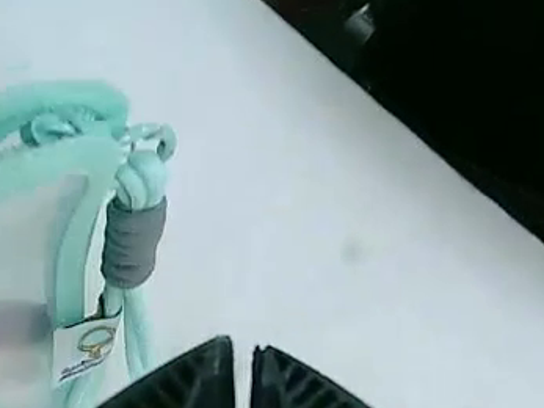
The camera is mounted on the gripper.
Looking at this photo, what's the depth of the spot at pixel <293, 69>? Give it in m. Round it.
0.48 metres

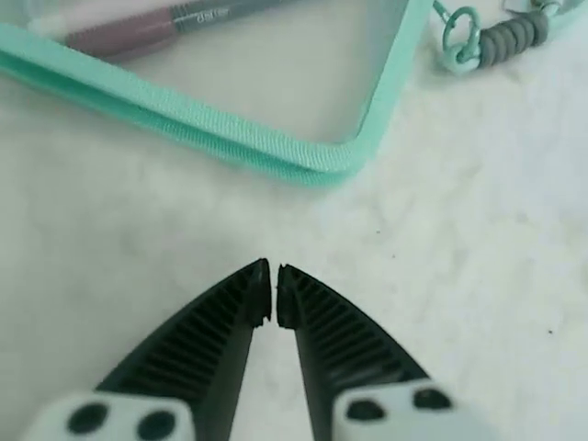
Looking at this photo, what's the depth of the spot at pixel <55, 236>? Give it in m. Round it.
0.16 metres

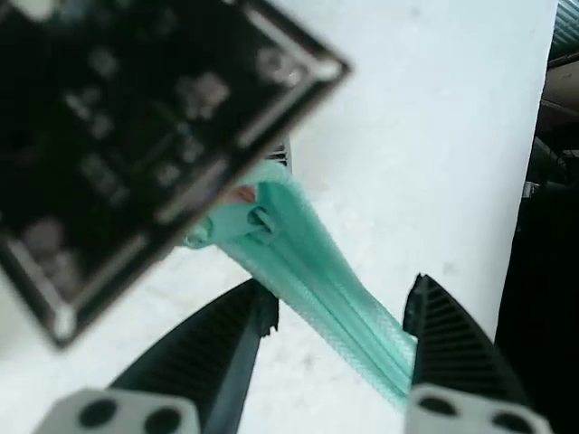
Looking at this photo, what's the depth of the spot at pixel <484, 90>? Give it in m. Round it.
0.44 metres

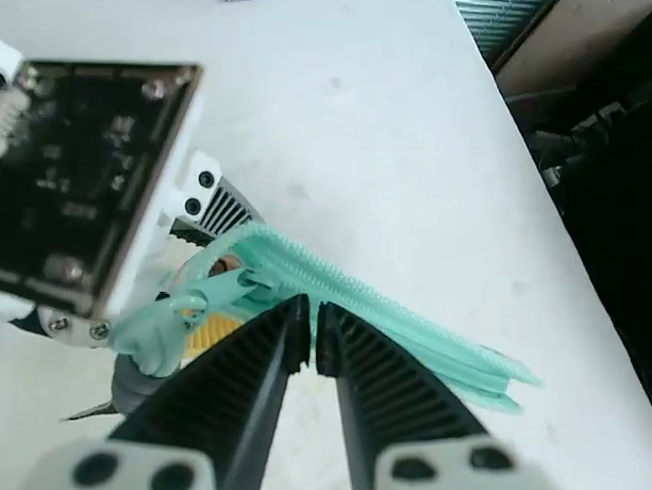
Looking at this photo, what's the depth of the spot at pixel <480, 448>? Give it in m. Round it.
0.08 metres

